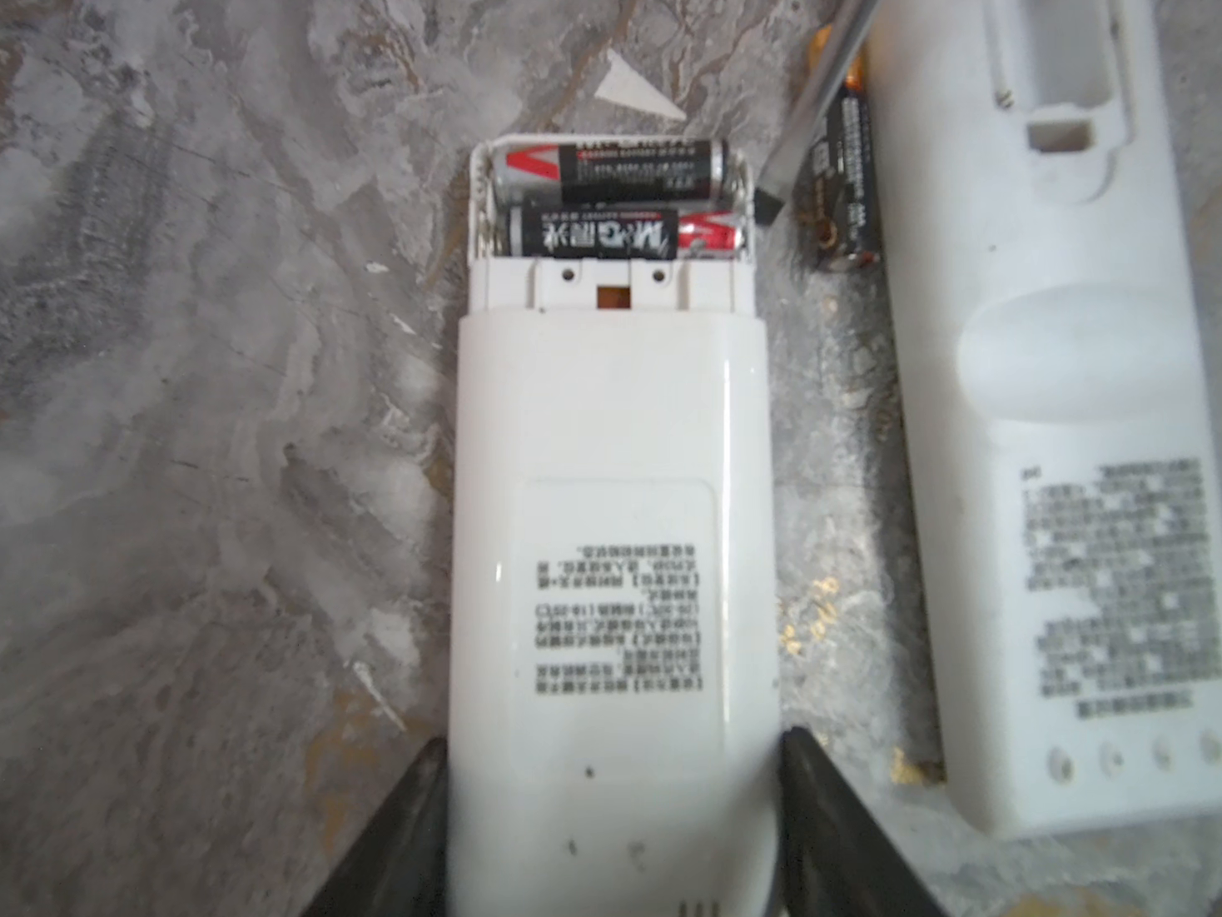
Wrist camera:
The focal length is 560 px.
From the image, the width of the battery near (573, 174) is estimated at 1 centimeter.
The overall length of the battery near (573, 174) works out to 4 centimeters.
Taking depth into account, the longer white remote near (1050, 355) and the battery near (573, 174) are 9 centimeters apart.
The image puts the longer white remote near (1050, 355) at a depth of 9 centimeters.
